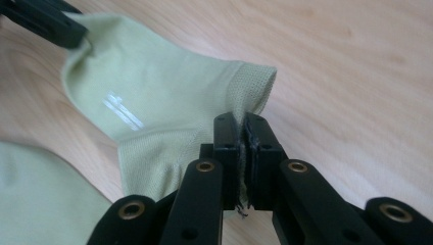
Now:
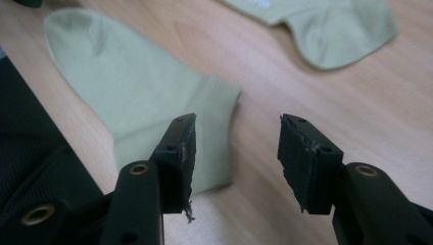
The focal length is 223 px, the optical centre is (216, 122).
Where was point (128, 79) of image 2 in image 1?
[40, 219]
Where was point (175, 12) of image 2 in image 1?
[97, 131]
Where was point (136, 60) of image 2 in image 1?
[50, 197]
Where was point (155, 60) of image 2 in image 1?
[72, 196]
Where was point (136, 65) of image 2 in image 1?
[50, 203]
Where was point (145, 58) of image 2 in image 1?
[60, 194]
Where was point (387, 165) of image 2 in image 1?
out of view
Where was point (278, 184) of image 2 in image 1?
out of view
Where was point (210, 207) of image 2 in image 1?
out of view
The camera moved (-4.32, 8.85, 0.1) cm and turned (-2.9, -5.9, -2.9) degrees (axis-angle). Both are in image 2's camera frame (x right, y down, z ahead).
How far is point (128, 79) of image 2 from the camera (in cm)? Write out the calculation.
Match in image 1: (40, 219)
Lens distortion: small
Corrected for the turn = (40, 219) rotated by (2.9, 5.9, 2.9) degrees = (73, 192)
Parallax in y = 192 - 79 = 113 px
Pixels from centre = 192 - 122 = 70 px
Depth = (focal length × move down - pixels from centre × move ahead) / parallax = (223 × 8.85 - 70 × 0.1) / 113 = (1973.55 - 7) / 113 = 1966.55 / 113 = 17.4 cm
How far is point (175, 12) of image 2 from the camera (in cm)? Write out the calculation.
Match in image 1: (97, 131)
Lens distortion: small
Corrected for the turn = (97, 131) rotated by (2.9, 5.9, 2.9) degrees = (125, 114)
Parallax in y = 114 - 12 = 102 px
Pixels from centre = 114 - 122 = -8 px
Depth = (focal length × move down - pixels from centre × move ahead) / parallax = (223 × 8.85 - (-8) × 0.1) / 102 = (1973.55 - (-0.8)) / 102 = 1974.35 / 102 = 19.4 cm
